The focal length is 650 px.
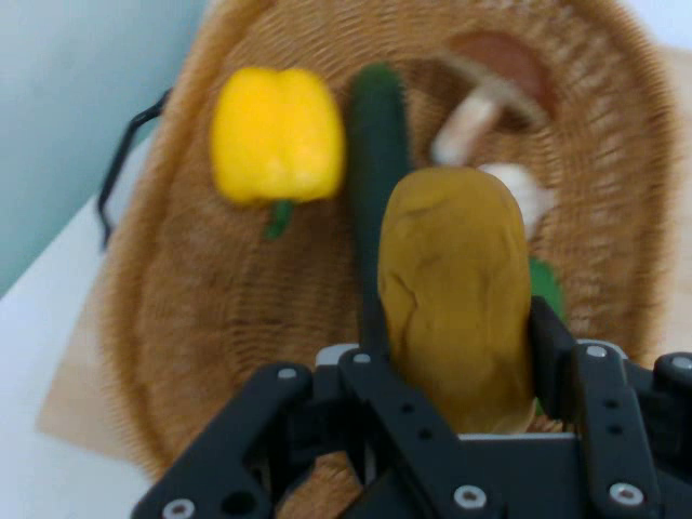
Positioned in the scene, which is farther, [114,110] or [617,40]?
[114,110]

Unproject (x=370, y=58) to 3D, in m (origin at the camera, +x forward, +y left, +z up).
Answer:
(0.427, -0.015, 0.130)

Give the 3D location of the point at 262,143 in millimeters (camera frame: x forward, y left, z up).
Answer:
(342, 44, 60)

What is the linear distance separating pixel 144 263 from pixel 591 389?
27.2cm

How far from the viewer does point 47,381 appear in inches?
15.85

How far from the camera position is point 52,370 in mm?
404

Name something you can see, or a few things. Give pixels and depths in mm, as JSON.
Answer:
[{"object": "wicker basket", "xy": [183, 313], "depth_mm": 372}, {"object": "yellow pepper", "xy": [277, 136], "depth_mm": 344}, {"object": "brownish-yellow potato", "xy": [453, 292], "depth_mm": 170}, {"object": "brown mushroom", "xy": [488, 81], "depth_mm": 361}, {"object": "long dark green cucumber", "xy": [375, 130], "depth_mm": 373}]

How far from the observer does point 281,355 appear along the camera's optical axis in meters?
0.38

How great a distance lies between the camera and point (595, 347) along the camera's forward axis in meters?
0.14

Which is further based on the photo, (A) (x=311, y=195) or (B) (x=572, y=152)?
(B) (x=572, y=152)

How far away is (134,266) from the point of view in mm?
340

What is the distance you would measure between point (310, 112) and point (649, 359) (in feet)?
0.68

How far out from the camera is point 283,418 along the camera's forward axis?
130 mm

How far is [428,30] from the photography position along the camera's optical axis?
0.43m

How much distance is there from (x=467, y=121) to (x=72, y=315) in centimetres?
27.0

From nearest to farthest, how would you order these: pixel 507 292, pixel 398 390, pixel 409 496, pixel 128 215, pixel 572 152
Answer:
pixel 409 496
pixel 398 390
pixel 507 292
pixel 128 215
pixel 572 152

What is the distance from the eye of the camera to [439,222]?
0.574ft

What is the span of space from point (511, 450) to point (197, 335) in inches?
11.25
